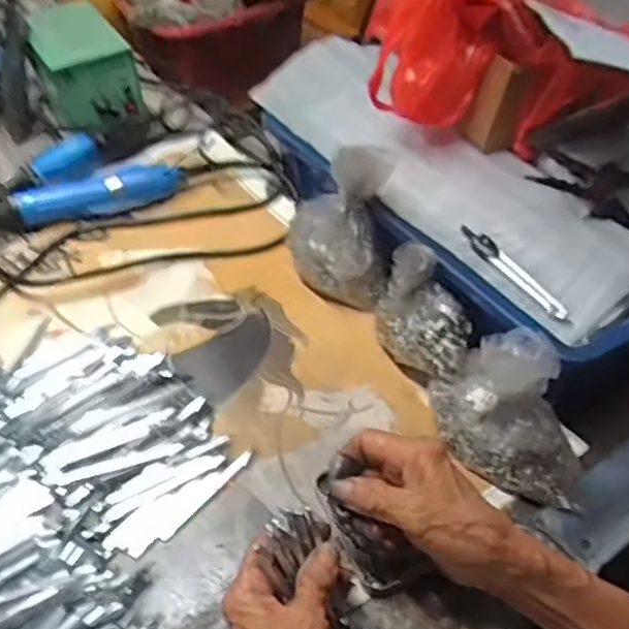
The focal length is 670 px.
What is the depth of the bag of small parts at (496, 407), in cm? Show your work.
Edges: (523, 327), (524, 500)
True size ≈ 11.5 cm
Size in pixels = √((524 − 523)² + (500 − 327)²) = 173 px
Distance from the camera = focal length × true size / size in pixels = 670 × 11.5 / 173 = 44.5 cm
